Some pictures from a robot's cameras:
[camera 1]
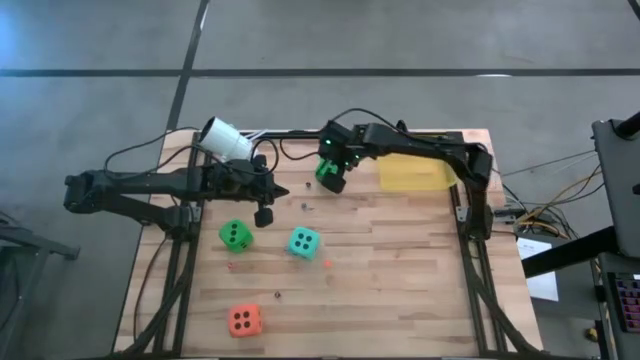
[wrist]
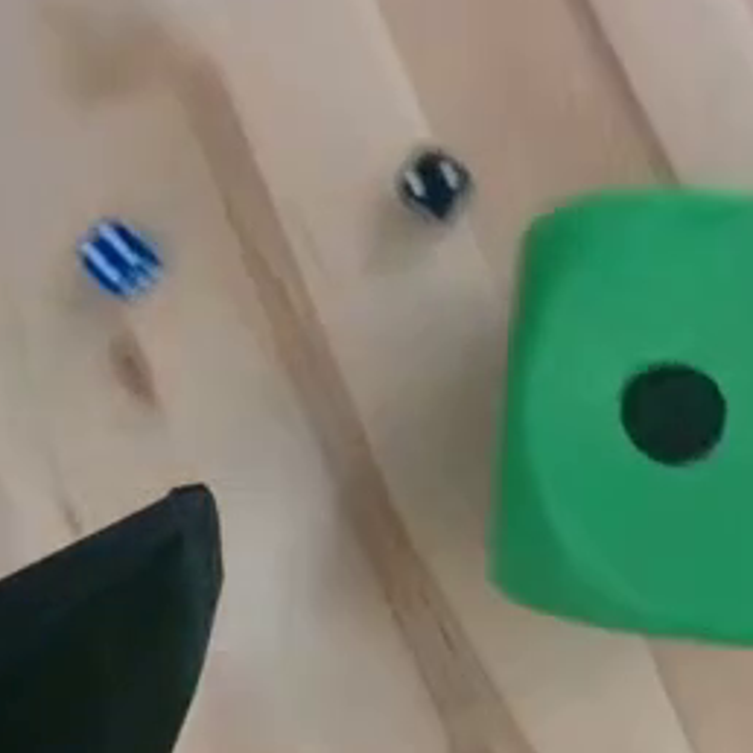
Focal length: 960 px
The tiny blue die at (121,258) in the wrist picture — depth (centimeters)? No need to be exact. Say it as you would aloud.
twenty-three centimetres
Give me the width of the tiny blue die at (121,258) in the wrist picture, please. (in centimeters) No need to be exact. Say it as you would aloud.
two centimetres
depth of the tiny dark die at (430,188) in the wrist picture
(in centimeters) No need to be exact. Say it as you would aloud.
twenty-three centimetres
